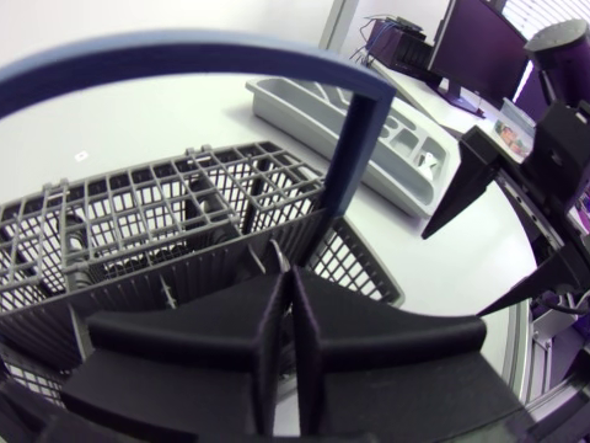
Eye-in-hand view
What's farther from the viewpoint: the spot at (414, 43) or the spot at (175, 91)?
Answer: the spot at (414, 43)
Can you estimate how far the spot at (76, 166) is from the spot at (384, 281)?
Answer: about 36.8 cm
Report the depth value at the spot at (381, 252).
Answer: about 32.7 cm
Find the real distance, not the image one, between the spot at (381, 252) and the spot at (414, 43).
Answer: about 115.7 cm
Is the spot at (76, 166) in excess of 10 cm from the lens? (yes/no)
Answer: yes
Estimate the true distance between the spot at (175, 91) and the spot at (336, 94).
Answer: about 33.3 cm
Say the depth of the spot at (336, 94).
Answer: about 54.9 cm
